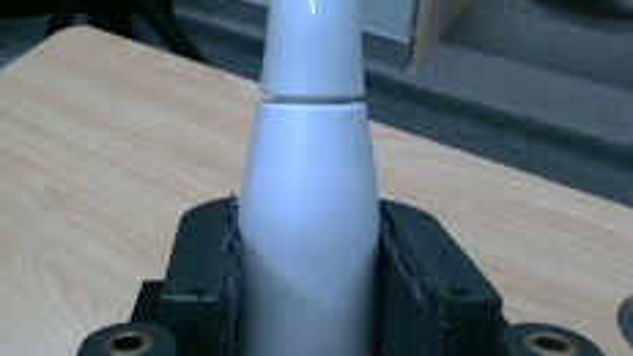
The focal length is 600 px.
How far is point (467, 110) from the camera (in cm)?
136.5
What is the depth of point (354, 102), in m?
0.086
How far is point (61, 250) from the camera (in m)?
0.392
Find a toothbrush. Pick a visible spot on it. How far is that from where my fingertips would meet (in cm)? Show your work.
Where the fingertips would meet: pixel (298, 245), depth ≈ 11.2 cm
Toothbrush: pixel (308, 223), depth ≈ 8.5 cm
Forward = object depth − fingertip depth = 8.5 − 11.2 = -2.7 cm
Right of the fingertips ≈ -0.1 cm
Down from the fingertips ≈ -0.5 cm
Total distance = √(forward² + right² + down²) = √((-2.7)² + (-0.1)² + (-0.5)²) = 2.7 cm
